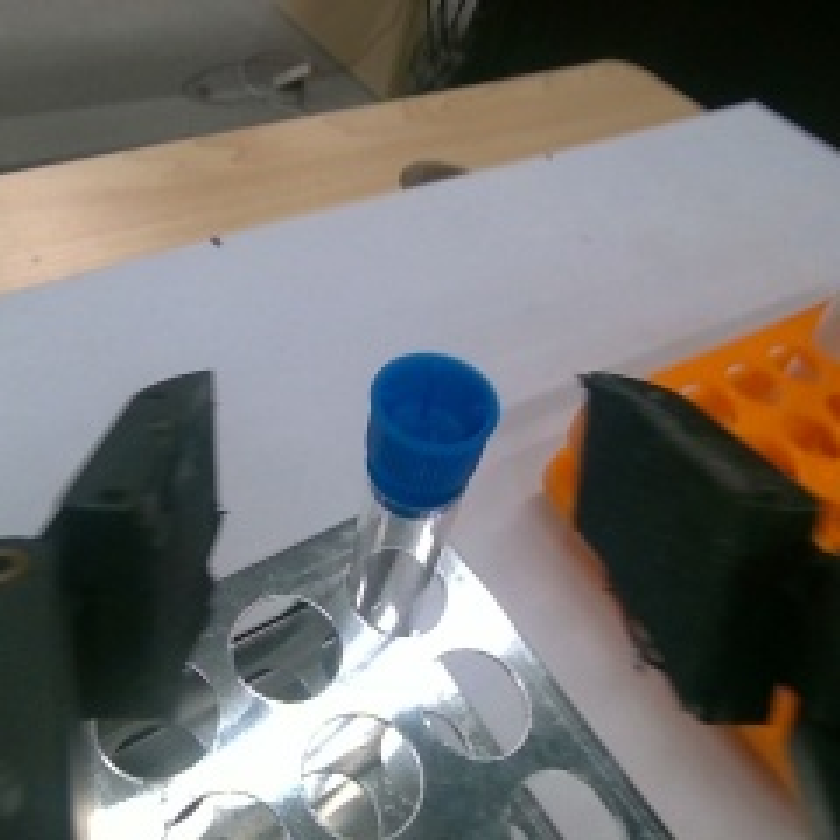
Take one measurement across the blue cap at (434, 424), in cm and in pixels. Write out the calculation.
True size ≈ 2.0 cm
Edge pixels: (434, 355), (434, 505)
Size in the image = 505 − 355 = 150 px
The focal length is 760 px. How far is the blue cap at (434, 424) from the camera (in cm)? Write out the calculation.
Distance = focal length × true size ÷ size in the image = 760 × 2.0 ÷ 150 = 10.1 cm
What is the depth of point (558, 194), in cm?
38.1
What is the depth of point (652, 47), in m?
1.195
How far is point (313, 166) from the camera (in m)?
0.398
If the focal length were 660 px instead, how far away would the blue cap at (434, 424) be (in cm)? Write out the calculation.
Distance = focal length × true size ÷ size in the image = 660 × 2.0 ÷ 150 = 8.8 cm
